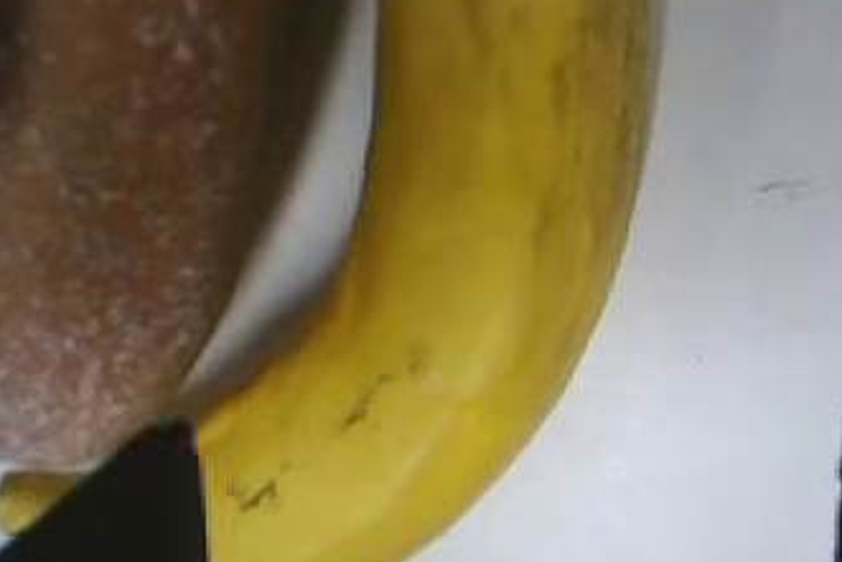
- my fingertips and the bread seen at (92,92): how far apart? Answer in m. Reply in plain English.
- The bread seen at (92,92) is 0.085 metres away.
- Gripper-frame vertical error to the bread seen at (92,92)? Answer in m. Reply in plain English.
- Move the gripper 0.023 metres up.
